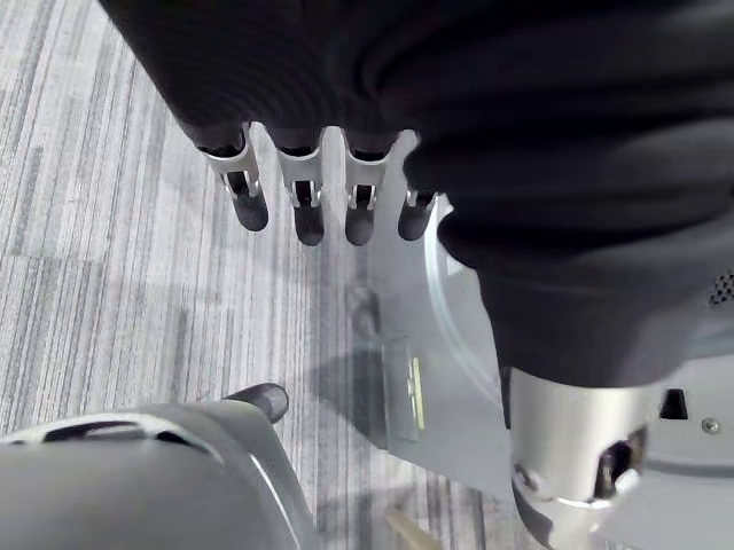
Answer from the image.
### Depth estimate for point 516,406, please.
About 3.4 inches

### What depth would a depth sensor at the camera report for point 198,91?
About 2.7 inches

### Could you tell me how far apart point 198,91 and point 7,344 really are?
About 24.6 inches

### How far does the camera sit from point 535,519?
About 4.0 inches

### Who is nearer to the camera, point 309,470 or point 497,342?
Point 497,342

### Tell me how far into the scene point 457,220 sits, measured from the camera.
About 2.4 inches

